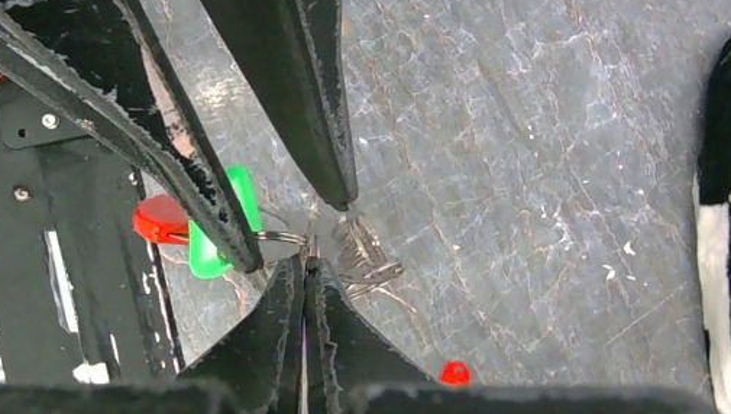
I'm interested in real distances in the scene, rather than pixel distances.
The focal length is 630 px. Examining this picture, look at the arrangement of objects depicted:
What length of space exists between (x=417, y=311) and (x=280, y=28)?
37.8 centimetres

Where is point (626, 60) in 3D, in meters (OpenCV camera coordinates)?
(0.204, -0.116, 0.508)

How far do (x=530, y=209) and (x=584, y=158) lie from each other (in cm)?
5.9

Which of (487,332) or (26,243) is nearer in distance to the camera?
(26,243)

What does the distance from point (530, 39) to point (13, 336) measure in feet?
1.416

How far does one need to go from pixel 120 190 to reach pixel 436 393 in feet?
1.398

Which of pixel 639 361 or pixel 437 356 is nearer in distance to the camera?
pixel 437 356

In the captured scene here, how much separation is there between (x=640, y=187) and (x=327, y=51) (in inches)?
17.86

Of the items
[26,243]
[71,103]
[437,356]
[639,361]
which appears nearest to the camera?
[71,103]

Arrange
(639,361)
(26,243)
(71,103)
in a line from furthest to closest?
(639,361) → (26,243) → (71,103)

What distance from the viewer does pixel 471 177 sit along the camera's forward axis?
47.9 centimetres

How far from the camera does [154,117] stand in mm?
100

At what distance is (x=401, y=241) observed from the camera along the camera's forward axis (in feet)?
1.531

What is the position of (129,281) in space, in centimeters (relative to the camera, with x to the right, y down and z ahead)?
(-16.4, 5.2, 42.3)

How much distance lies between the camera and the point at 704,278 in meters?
0.493

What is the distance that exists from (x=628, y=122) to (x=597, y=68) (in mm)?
49

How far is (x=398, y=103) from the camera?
467 mm

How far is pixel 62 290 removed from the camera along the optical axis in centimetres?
41.0

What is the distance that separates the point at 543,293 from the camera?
0.491 m

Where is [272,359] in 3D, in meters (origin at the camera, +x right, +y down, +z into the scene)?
(-0.013, 0.021, 0.087)

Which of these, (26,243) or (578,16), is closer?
(26,243)

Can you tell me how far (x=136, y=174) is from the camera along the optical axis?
42.4 cm

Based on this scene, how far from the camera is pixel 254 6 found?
11.6cm
